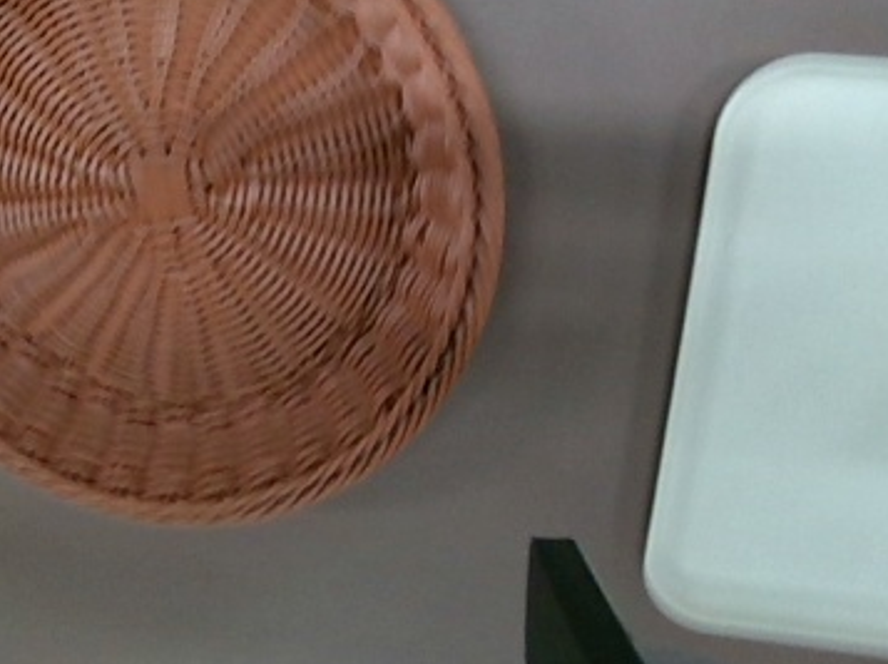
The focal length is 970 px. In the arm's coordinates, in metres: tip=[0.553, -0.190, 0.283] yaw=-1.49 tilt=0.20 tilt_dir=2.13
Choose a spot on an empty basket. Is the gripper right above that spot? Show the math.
Empty basket: pixel (162, 180)
Where the gripper would land: (401, 204)
Offset right in the image ≈ -0.106 m
Offset up in the image ≈ 0.008 m
Image right, in the arm's axes = (cos(yaw), sin(yaw)) = (cos(-1.49), sin(-1.49)) = (0.081, -0.997)
Image up, in the arm's axes = (-sin(yaw), cos(yaw)) = (0.997, 0.081)
Move = offset right × image right + offset up × image up = -0.106 × (0.081, -0.997) + 0.008 × (0.997, 0.081) = (-0.001, 0.106) m
New position = tip + move = (0.553, -0.190) + (-0.001, 0.106) = (0.552, -0.084) m
Length of the move = √((-0.001)² + 0.106²) = 0.106 m
Lined up (within 0.02 m)? 0.106 ≥ 0.02, so no
